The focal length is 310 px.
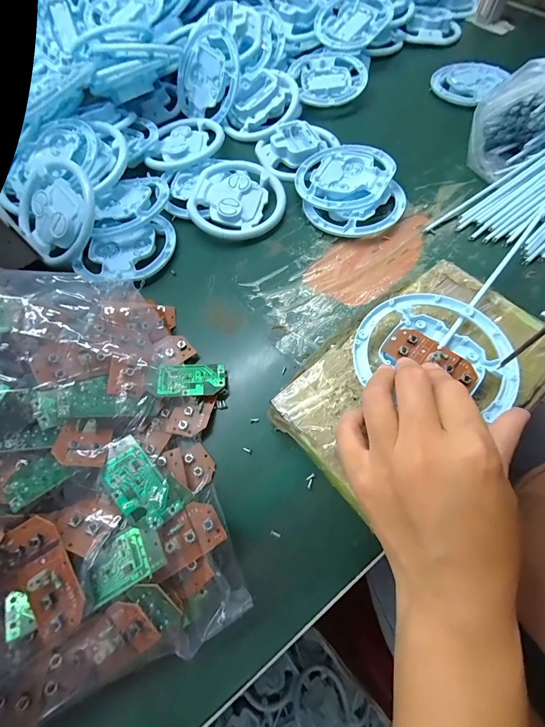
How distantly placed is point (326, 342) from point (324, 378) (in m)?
0.036

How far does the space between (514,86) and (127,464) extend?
51.6 cm

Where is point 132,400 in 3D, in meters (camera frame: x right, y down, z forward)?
(-0.103, 0.028, 0.231)

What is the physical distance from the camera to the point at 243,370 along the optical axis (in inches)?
10.62

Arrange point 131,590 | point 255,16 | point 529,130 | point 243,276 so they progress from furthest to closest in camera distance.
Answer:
point 255,16
point 529,130
point 243,276
point 131,590

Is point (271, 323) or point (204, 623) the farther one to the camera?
point (271, 323)

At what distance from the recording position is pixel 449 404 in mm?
163

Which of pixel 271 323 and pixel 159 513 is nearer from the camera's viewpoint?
pixel 159 513

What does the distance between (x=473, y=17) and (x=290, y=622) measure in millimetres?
843

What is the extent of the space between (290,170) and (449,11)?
432 millimetres

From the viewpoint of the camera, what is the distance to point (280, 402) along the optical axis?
0.754 feet

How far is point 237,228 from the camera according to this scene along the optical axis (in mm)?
331

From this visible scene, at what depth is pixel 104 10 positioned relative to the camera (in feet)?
1.387

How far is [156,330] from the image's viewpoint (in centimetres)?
27.2

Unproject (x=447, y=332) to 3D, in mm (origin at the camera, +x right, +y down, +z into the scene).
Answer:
(130, -23, 232)

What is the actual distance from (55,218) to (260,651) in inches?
15.75

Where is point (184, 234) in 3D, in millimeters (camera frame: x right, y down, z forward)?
(-94, -139, 338)

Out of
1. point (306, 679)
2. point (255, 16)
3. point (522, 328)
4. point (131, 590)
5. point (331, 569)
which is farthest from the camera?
point (306, 679)

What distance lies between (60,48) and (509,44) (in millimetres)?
686

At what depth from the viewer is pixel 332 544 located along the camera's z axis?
0.209 meters

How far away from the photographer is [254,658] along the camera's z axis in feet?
0.606

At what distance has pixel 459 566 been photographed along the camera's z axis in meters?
0.138

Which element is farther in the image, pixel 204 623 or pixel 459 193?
pixel 459 193
